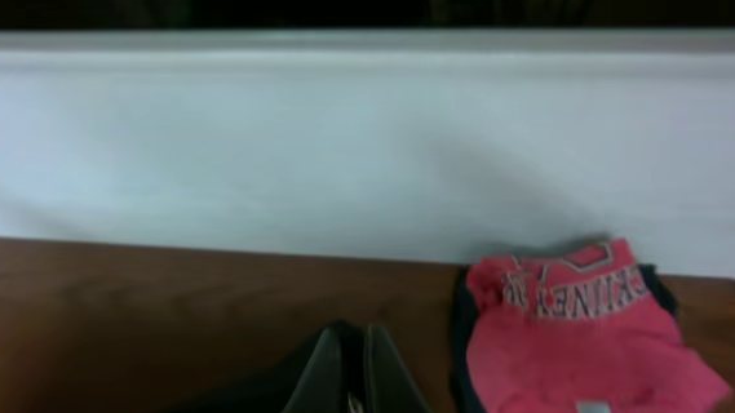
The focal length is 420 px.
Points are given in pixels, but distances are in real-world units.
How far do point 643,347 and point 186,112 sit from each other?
0.606m

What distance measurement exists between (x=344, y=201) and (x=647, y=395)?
421 mm

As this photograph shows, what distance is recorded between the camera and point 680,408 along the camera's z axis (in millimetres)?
440

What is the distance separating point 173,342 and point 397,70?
0.512m

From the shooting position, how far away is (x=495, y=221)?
613 millimetres

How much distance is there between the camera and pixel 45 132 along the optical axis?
1.806ft

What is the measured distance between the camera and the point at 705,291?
658 millimetres

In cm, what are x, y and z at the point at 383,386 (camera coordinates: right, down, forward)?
(0.2, 2.9, 6.8)

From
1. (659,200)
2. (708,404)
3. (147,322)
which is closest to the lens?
(708,404)

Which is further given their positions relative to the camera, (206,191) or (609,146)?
(206,191)

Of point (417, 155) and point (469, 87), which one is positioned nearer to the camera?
point (469, 87)

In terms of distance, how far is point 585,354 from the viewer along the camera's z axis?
0.492 m

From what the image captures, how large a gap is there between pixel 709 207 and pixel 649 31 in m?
0.271

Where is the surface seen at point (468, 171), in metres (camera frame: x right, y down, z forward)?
(0.129, -0.046, 0.543)

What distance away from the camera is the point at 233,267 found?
2.329ft

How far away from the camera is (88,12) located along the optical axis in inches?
18.24

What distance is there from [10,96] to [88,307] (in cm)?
34.4

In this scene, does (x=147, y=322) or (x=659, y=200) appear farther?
(x=147, y=322)

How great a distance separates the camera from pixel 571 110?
0.465m

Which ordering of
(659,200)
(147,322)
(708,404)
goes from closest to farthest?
1. (708,404)
2. (659,200)
3. (147,322)

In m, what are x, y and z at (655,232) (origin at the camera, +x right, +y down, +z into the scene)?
(0.408, 0.037, 0.605)

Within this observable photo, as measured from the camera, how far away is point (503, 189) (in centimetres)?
56.2

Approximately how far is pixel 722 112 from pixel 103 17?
68.9cm
